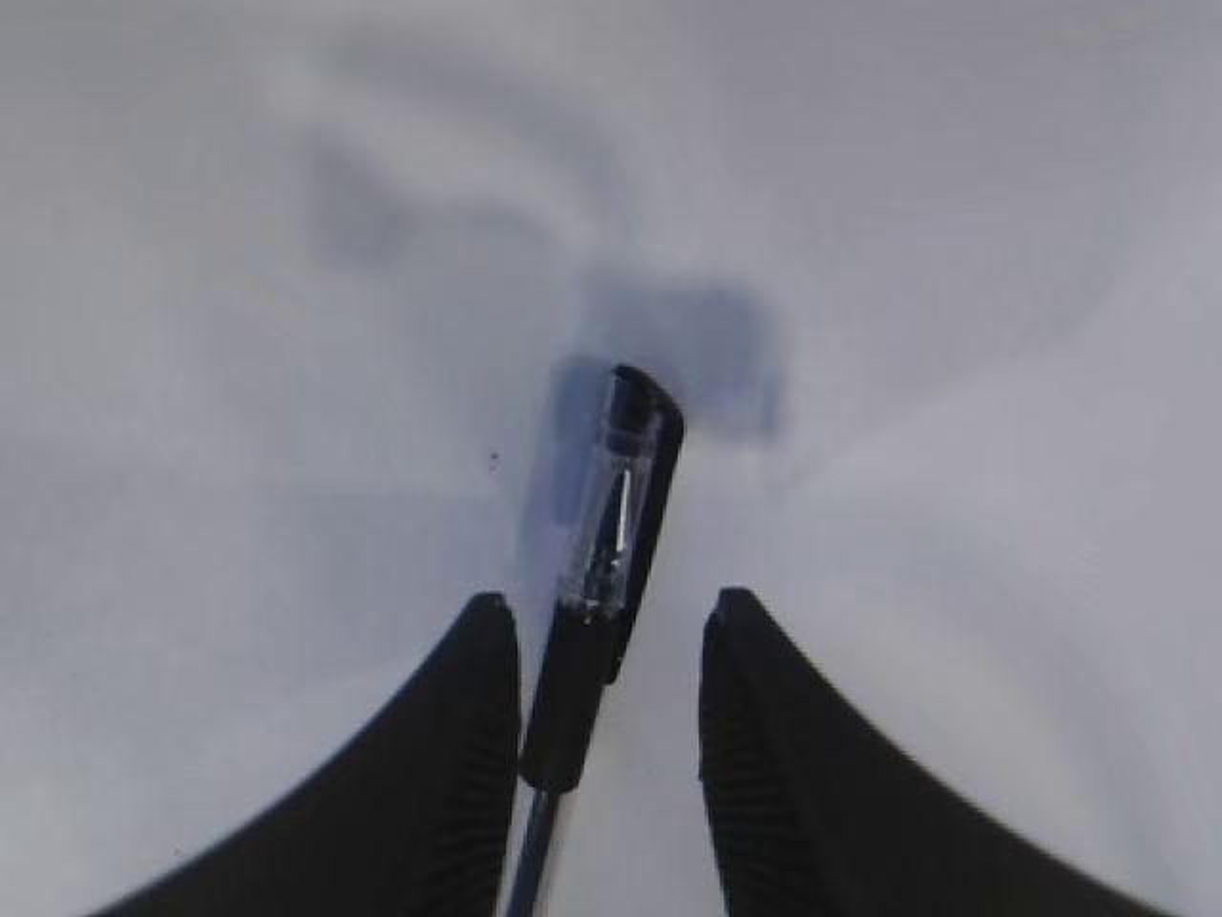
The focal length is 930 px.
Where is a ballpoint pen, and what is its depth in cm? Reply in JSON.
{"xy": [638, 440], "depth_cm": 13.2}
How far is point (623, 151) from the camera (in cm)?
12.8
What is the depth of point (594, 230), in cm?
13.1
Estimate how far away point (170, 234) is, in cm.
12.4
